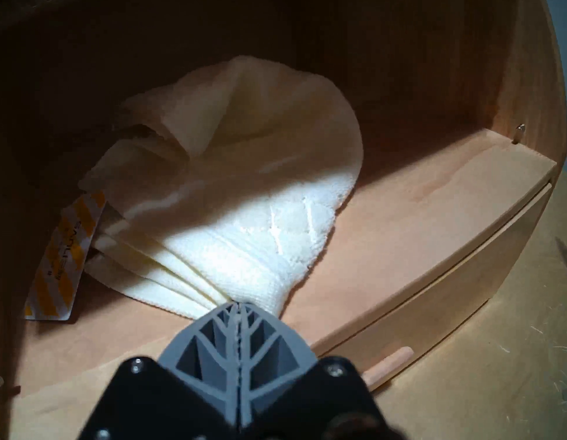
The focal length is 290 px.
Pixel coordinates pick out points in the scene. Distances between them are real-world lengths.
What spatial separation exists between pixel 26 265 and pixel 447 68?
1.199 ft

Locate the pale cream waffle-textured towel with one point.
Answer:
[240, 200]

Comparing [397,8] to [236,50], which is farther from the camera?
[236,50]

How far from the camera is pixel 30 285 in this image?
0.442ft

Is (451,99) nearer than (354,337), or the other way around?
(354,337)

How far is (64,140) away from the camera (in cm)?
29.3

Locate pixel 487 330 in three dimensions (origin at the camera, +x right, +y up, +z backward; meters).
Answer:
(0.207, -0.109, -0.269)

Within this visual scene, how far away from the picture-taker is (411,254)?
0.14 m

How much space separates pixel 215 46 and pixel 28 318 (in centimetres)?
35.6

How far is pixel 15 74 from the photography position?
0.758ft

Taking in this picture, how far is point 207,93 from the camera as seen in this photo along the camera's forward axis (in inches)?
7.85

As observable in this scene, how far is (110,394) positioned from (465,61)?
317mm

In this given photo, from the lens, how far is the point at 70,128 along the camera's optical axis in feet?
0.96

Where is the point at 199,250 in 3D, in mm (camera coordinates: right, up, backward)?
(-42, -16, -142)

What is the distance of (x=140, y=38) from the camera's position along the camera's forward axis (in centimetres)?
28.9

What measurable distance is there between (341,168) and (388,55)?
189 mm

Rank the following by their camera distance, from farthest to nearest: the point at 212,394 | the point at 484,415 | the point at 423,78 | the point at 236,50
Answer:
1. the point at 236,50
2. the point at 423,78
3. the point at 484,415
4. the point at 212,394

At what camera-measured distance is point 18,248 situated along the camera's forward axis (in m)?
0.15
